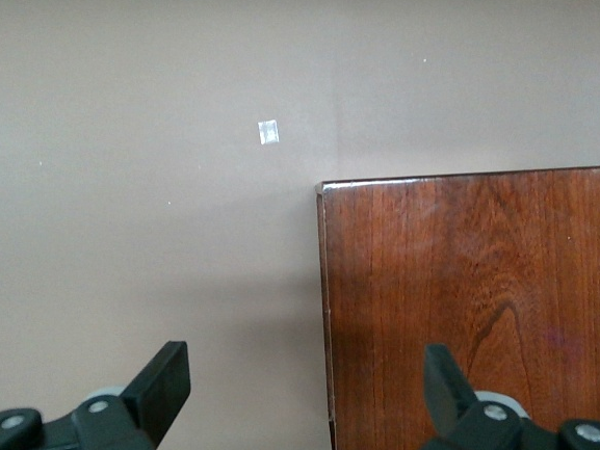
How far is the spot at (483,347) from me, looking through this camera (centimetres)?
35.2 centimetres

Would the spot at (455,121) be more than 100 centimetres from the camera in this shot? (Y/N)
N

camera to the spot at (280,15) distance pls
Measure in centimetres.
53.0 centimetres

In this picture, how far from the camera is the spot at (48,96) (centimetres)?
53.7 centimetres

Would you say the spot at (287,185) lies more than 99 centimetres from where the camera is? (Y/N)
N

What's the camera depth reading for the spot at (409,26) (centimetres)?
53.2 centimetres

